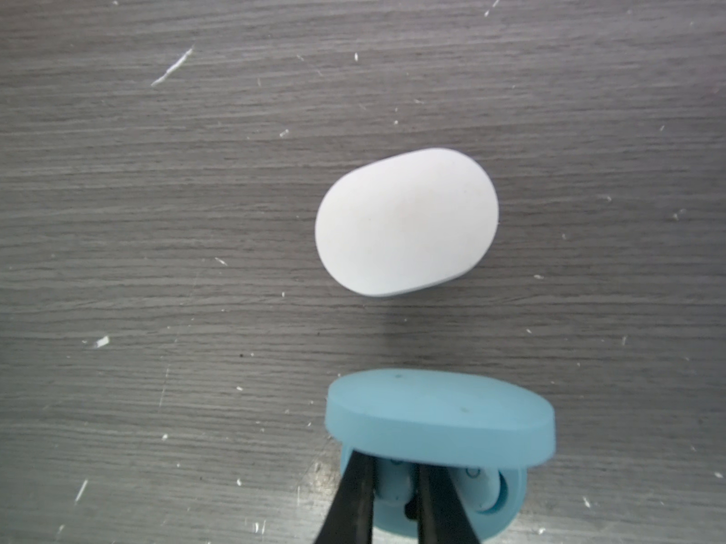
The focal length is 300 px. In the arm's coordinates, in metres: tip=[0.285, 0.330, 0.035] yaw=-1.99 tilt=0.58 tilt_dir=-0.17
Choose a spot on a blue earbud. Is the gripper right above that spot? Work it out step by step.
Blue earbud: at (393, 488)
Spot straight below the gripper: (393, 448)
Offset right in the picture ≈ 0.001 m
Offset up in the picture ≈ -0.007 m
Picture right, in the arm's axes = (cos(yaw), sin(yaw)) = (cos(-1.99), sin(-1.99)) = (-0.407, -0.913)
Picture up, in the arm's axes = (-sin(yaw), cos(yaw)) = (0.913, -0.407)
Move = offset right × picture right + offset up × picture up = 0.001 × (-0.407, -0.913) + (-0.007) × (0.913, -0.407) = (-0.007, 0.002) m
Goal = tip + move = (0.285, 0.330) + (-0.007, 0.002) = (0.278, 0.332) m
Length of the move = √((-0.007)² + 0.002²) = 0.007 m
Lined up (within 0.02 m)? 0.007 < 0.02, so yes
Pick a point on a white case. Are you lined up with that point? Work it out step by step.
White case: at (407, 221)
Spot straight below the gripper: (393, 448)
Offset right in the picture ≈ 0.005 m
Offset up in the picture ≈ 0.066 m
Picture right, in the arm's axes = (cos(yaw), sin(yaw)) = (cos(-1.99), sin(-1.99)) = (-0.407, -0.913)
Picture up, in the arm's axes = (-sin(yaw), cos(yaw)) = (0.913, -0.407)
Move = offset right × picture right + offset up × picture up = 0.005 × (-0.407, -0.913) + 0.066 × (0.913, -0.407) = (0.058, -0.031) m
Goal = tip + move = (0.285, 0.330) + (0.058, -0.031) = (0.343, 0.299) m
Length of the move = √(0.058² + (-0.031)²) = 0.066 m
Lined up (within 0.02 m)? 0.066 ≥ 0.02, so no
